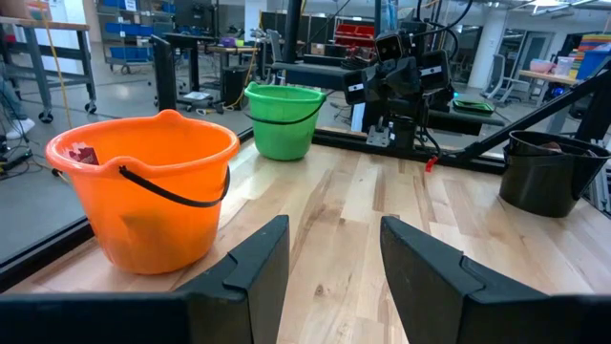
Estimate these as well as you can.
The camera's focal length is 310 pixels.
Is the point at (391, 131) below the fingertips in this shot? no
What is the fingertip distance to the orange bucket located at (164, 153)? approx. 33.6 cm
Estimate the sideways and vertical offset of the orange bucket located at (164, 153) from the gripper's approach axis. 19.0 cm to the left, 5.0 cm down
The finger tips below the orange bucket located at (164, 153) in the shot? yes
